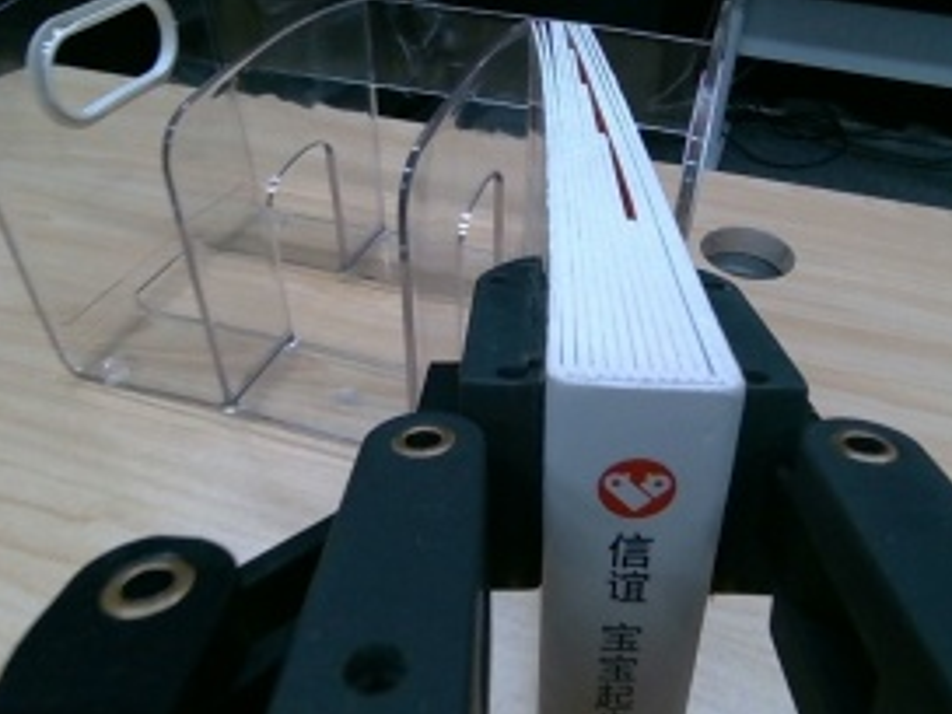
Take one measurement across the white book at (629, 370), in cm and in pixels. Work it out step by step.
Actual size ≈ 1.8 cm
Opposite edges: (549, 371), (738, 370)
Size in the image = √((738 - 549)² + (371 - 370)²) = 189 px
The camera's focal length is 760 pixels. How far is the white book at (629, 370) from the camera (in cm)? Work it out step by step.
Depth = focal length × actual size / size in the image = 760 × 1.8 / 189 = 7.2 cm
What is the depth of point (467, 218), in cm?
28.4
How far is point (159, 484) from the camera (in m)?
0.279
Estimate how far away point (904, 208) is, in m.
0.451
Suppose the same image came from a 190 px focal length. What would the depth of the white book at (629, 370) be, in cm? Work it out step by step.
Depth = focal length × actual size / size in the image = 190 × 1.8 / 189 = 1.8 cm
